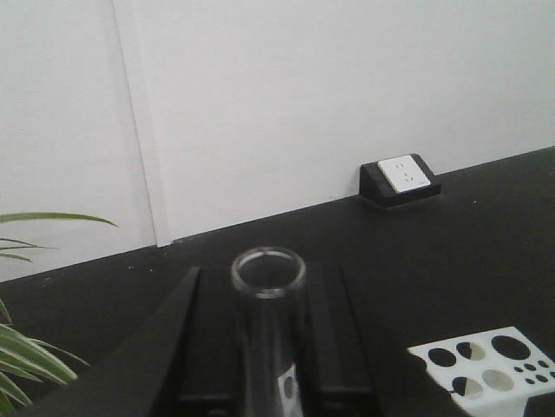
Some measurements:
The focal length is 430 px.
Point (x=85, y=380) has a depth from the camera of 7.0 centimeters.
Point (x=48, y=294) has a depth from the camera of 66.2 centimeters.
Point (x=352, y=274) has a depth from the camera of 66.6 centimeters.
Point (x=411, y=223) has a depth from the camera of 80.7 centimeters.
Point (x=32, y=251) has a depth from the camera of 70.1 centimeters.
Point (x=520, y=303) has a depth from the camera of 58.1 centimeters.
